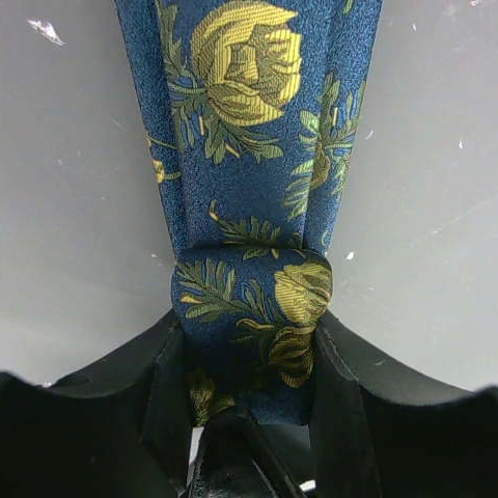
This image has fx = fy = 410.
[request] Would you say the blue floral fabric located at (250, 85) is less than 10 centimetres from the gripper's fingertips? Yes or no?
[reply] Yes
